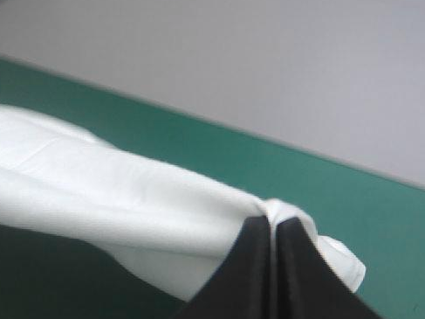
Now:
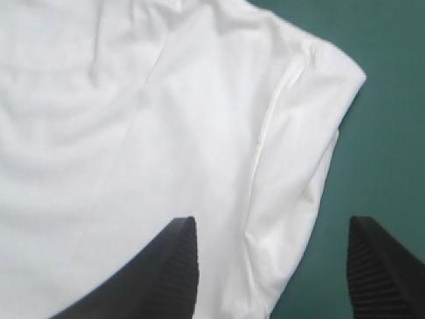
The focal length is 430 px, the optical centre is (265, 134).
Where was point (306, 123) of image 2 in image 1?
out of view
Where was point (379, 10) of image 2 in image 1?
out of view
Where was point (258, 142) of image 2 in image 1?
out of view
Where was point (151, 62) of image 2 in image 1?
out of view
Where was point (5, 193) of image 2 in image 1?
out of view
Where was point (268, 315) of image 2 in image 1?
out of view
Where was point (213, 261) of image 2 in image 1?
out of view
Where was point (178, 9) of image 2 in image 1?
out of view
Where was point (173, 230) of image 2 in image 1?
on the gripper
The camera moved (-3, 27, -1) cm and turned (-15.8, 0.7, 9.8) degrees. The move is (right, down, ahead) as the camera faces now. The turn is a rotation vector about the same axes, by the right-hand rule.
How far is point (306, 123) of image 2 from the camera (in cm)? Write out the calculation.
In image 1: out of view, so can't triangulate
Depth by eye ~ 33.4 cm
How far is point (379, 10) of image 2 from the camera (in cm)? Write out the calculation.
In image 1: out of view, so can't triangulate
Depth by eye ~ 40.4 cm
